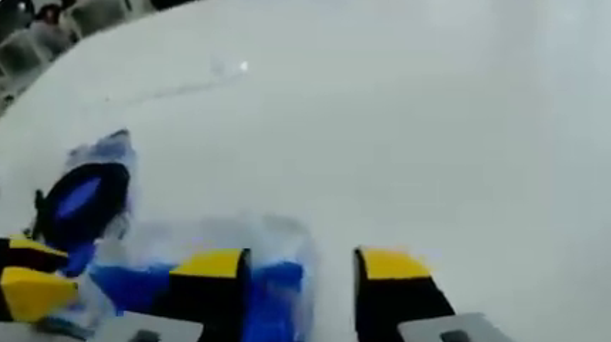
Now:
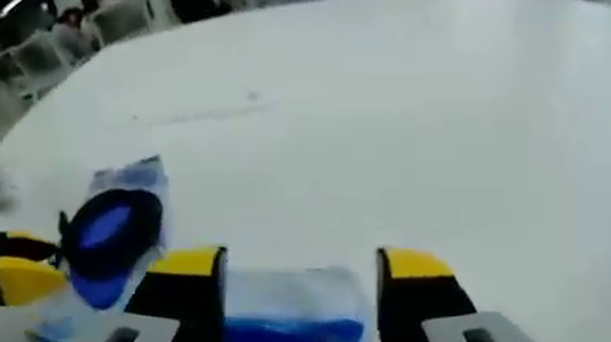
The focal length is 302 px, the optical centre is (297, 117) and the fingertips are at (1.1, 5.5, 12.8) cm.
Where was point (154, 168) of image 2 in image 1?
[122, 141]
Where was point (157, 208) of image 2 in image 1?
[125, 177]
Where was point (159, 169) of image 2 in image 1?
[128, 143]
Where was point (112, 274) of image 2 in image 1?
[83, 242]
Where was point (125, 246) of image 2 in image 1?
[94, 215]
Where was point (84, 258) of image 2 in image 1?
[58, 232]
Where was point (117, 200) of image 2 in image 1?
[89, 174]
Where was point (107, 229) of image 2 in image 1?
[79, 201]
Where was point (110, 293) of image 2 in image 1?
[79, 260]
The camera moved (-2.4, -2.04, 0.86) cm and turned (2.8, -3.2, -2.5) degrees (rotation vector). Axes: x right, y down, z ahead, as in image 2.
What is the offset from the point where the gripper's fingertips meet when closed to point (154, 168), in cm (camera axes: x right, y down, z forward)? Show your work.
Same point in image 1: (122, 141)
Lens distortion: too large to triangulate
Depth by eye ≈ 28.2 cm
Right of the camera ≈ -14.7 cm
Down from the camera ≈ 5.2 cm
Offset = (right, down, depth) - fingertips = (-14.7, 5.2, 28.2) - (1.1, 5.5, 12.8) = (-15.8, -0.3, 15.4) cm
If I closed now, would that point be between the fingertips? no
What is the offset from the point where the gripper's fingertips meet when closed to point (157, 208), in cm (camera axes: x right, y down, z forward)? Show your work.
Same point in image 1: (125, 177)
Lens distortion: too large to triangulate
Depth by eye ≈ 23.9 cm
Right of the camera ≈ -12.4 cm
Down from the camera ≈ 8.1 cm
Offset = (right, down, depth) - fingertips = (-12.4, 8.1, 23.9) - (1.1, 5.5, 12.8) = (-13.5, 2.6, 11.1) cm
If I closed now, would that point be between the fingertips? no
